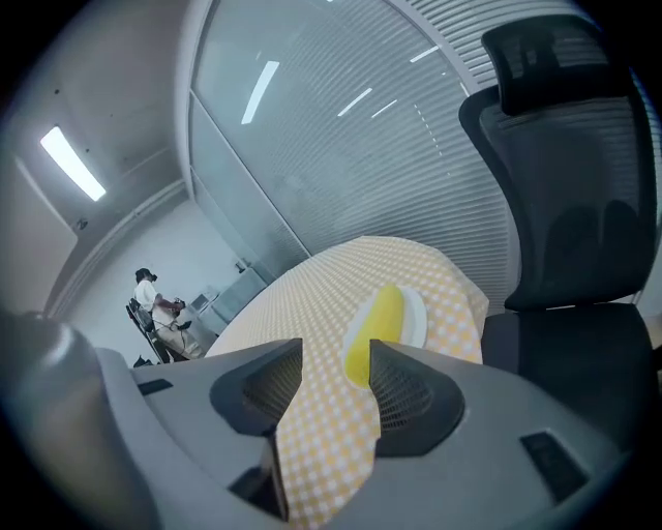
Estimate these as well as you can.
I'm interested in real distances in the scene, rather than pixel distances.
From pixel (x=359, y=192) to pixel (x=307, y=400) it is 64.7 centimeters.
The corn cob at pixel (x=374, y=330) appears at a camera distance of 19.5 centimeters.
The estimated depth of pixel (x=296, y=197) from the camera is 80.2 centimeters.
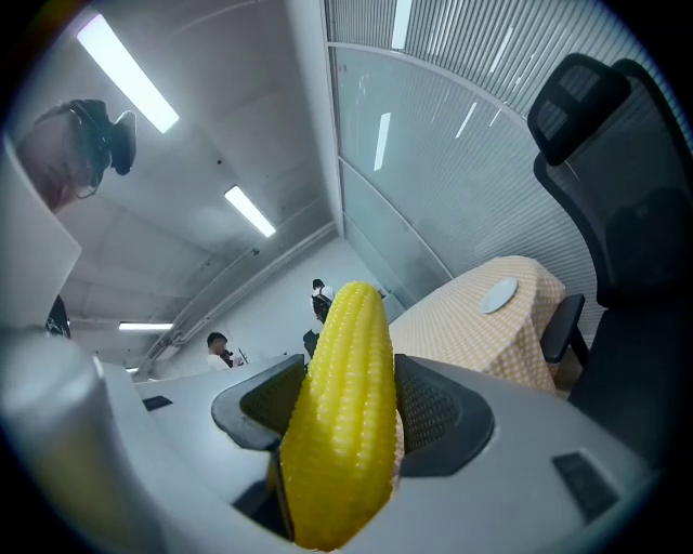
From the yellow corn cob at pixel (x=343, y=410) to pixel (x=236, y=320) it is 453.4 centimeters.
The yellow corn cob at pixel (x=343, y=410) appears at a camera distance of 6.4 centimeters.
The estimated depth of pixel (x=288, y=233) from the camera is 351.3 centimeters.
